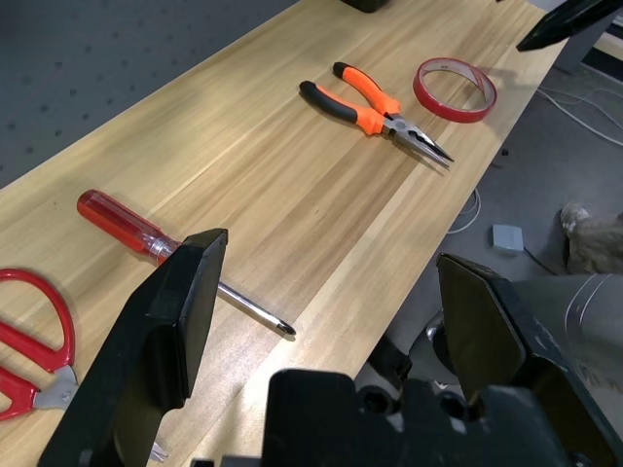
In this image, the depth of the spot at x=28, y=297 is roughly 0.26 m.
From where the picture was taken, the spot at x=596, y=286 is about 0.34 m away.
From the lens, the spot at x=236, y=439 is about 0.22 m away.
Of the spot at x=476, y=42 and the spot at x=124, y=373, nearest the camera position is the spot at x=124, y=373.
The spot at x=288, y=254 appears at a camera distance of 0.28 m.
